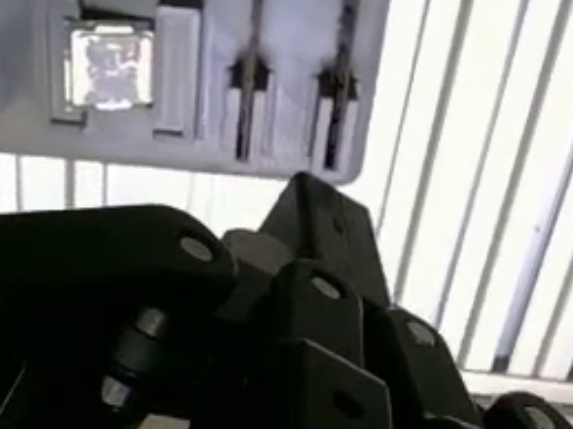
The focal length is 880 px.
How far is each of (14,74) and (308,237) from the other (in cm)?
25.5

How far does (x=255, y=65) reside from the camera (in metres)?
0.35

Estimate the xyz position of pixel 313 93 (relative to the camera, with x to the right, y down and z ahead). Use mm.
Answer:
(11, -49, 362)

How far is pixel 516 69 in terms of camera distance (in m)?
0.36

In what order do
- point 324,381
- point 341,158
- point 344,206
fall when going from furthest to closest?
point 341,158 → point 344,206 → point 324,381

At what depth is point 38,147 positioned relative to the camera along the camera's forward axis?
1.231 ft

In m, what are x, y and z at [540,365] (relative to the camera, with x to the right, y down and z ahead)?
(0.128, 0.077, 0.438)

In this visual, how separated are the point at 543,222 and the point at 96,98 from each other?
20.4 centimetres

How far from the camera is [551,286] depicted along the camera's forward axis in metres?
0.41

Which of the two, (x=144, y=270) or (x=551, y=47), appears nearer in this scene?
(x=144, y=270)

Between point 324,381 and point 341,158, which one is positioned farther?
point 341,158

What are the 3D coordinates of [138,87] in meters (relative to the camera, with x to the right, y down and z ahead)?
(-0.060, -0.051, 0.357)

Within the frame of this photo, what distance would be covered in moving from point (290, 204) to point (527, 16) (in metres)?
0.23

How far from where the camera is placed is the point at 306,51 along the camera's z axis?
1.163 feet

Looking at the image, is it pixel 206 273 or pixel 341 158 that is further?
pixel 341 158

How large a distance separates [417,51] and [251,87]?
0.07 m

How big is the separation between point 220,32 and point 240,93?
0.088ft

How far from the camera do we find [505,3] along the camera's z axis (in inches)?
13.82

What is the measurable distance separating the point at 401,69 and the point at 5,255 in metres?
0.29

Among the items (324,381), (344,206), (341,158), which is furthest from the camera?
(341,158)

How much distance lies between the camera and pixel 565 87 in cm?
36.7

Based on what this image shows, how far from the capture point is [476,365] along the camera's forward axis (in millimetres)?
438

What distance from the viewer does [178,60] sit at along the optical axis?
352 mm
